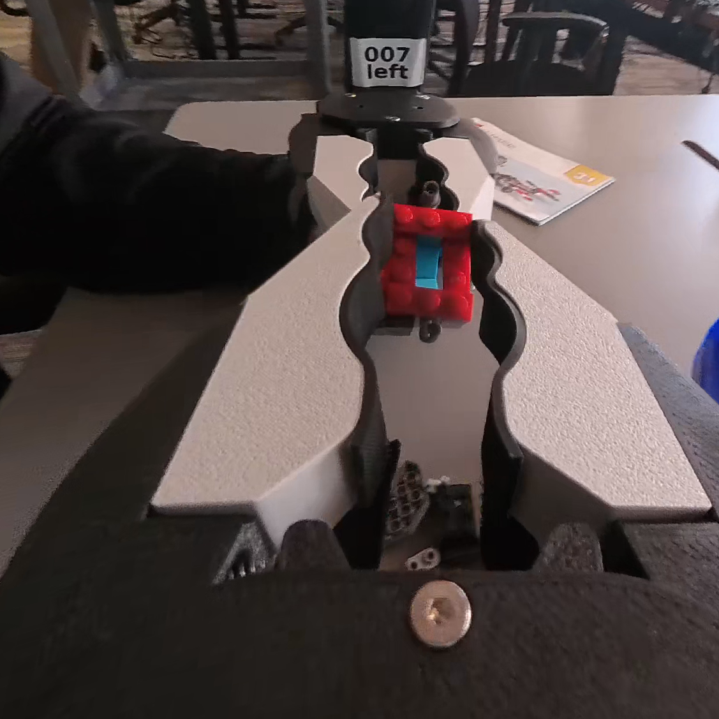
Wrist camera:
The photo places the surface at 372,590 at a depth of 0.058 m.
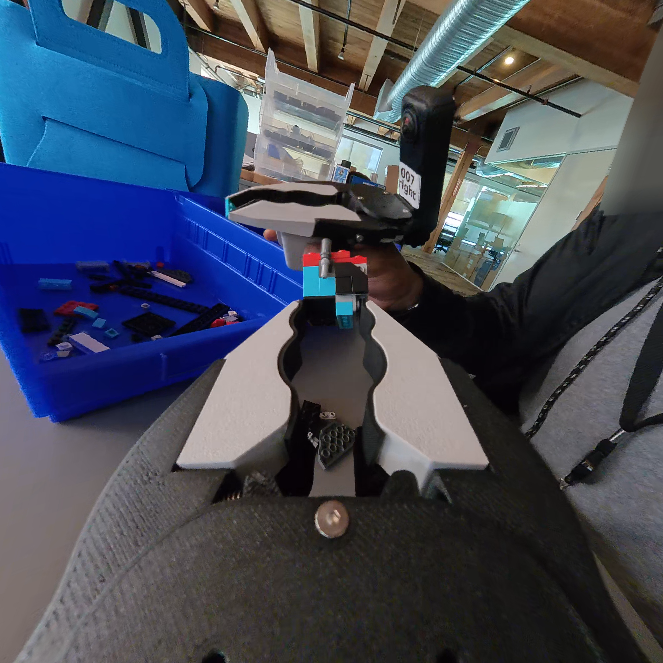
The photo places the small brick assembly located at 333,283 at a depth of 0.132 m.
